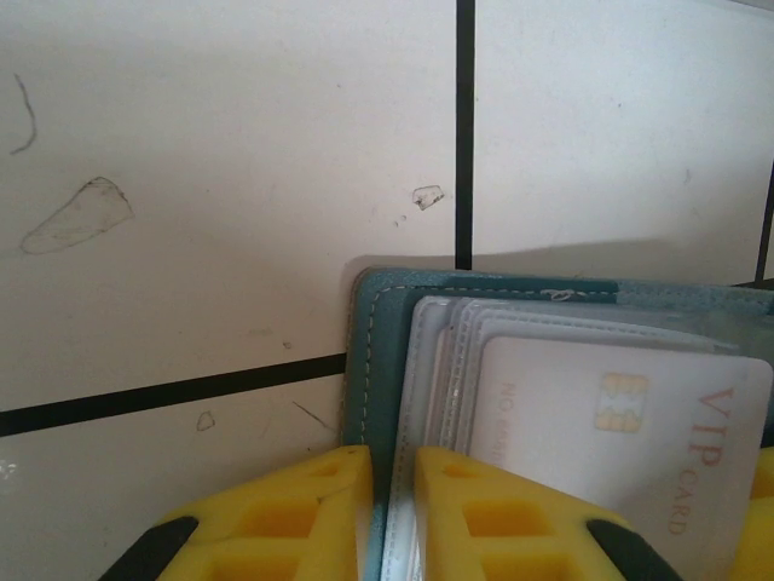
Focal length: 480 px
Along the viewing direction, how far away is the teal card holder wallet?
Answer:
8.7 cm
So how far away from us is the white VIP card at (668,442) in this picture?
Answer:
9.1 cm
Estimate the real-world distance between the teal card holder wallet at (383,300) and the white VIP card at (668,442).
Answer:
6.1 cm
